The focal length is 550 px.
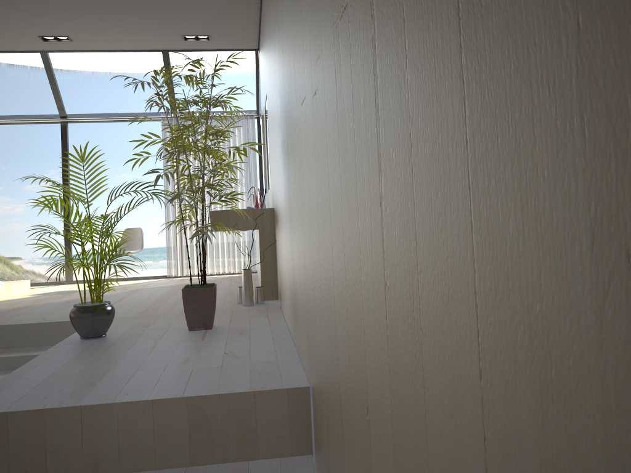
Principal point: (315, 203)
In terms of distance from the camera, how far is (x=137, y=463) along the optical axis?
6.72ft

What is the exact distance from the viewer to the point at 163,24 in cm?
566

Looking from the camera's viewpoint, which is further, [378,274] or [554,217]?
[378,274]

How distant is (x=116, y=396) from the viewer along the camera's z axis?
212 cm

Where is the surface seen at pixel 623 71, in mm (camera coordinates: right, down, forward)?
(177, -76, 314)

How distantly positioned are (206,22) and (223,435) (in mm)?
4570

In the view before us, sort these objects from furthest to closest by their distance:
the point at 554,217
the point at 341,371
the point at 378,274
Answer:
the point at 341,371
the point at 378,274
the point at 554,217

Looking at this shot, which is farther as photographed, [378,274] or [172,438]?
[172,438]

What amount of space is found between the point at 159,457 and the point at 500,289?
1.96 m

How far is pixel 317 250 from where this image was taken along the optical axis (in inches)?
69.9

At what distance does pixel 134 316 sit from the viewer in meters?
4.08

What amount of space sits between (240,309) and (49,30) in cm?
372

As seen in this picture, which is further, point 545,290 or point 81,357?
point 81,357

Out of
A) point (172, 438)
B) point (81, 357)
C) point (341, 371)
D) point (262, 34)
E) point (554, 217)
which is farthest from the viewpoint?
point (262, 34)

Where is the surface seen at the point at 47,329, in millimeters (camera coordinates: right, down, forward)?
(-1951, 919, 3976)

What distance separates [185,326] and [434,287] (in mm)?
3136

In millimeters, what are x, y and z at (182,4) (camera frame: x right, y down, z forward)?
(-1254, -1888, 5152)

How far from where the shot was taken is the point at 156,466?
2.06m

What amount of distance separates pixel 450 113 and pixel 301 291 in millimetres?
1877

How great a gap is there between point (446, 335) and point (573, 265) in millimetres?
273

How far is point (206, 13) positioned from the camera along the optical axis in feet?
17.8

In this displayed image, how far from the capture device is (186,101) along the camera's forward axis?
3.20 metres

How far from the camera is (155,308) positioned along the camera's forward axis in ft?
14.6
